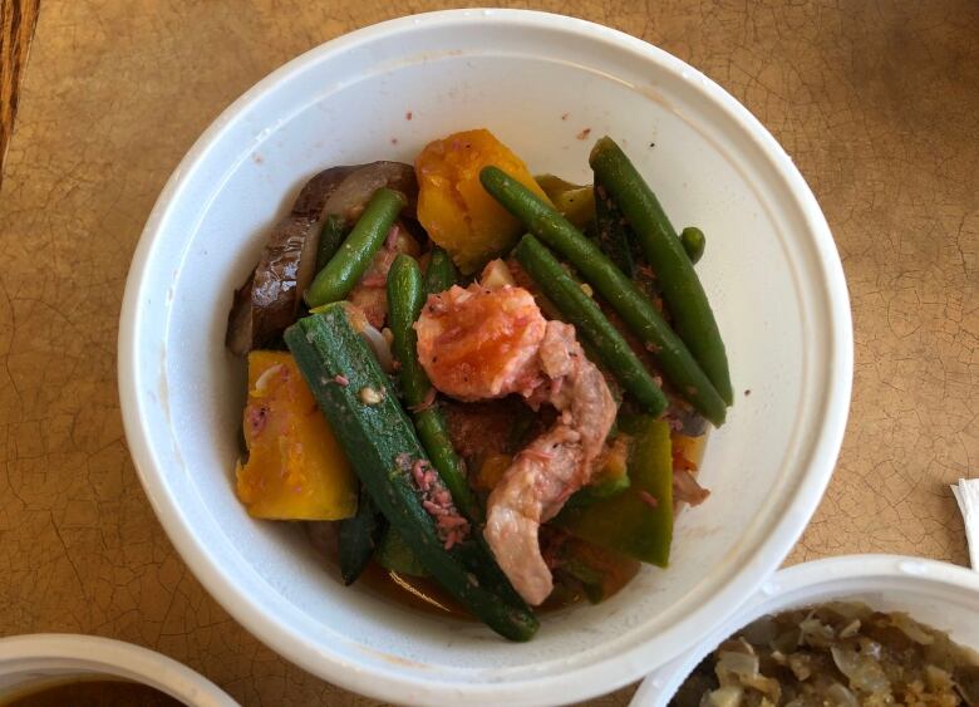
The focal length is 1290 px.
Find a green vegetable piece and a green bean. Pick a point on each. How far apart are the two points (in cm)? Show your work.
Green vegetable piece: pixel (390, 466), depth ≈ 25.8 cm
Green bean: pixel (664, 260), depth ≈ 27.6 cm
Difference across the image ≈ 7.1 cm
Depth difference = 27.6 - 25.8 = 1.8 cm
Distance = √(difference across the image² + depth difference²) = √(7.1² + 1.8²) = 7.3 cm
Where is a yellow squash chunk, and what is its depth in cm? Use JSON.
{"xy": [290, 448], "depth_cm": 26.0}
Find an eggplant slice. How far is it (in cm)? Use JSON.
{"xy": [300, 248], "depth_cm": 28.2}
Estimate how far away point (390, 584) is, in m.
0.289
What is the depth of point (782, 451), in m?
0.265
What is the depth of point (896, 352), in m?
0.319
